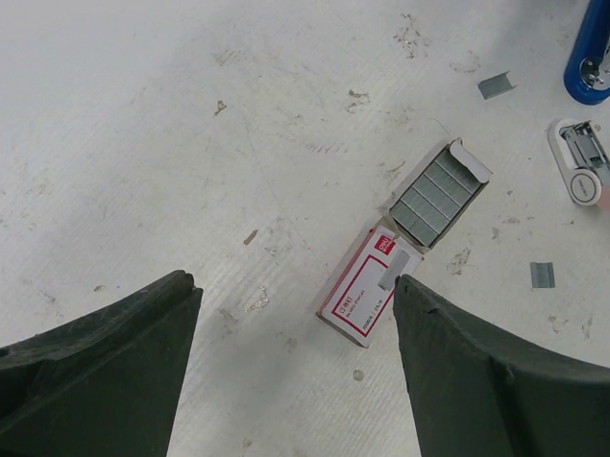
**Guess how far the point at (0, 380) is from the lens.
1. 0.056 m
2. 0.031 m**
1

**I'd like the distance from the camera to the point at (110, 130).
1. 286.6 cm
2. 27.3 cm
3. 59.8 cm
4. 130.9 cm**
2

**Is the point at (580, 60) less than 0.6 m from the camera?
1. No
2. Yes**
2

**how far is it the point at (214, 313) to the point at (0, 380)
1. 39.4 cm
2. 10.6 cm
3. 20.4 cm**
3

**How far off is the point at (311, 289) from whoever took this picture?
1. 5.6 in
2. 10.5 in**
2

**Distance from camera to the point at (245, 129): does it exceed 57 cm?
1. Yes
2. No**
2

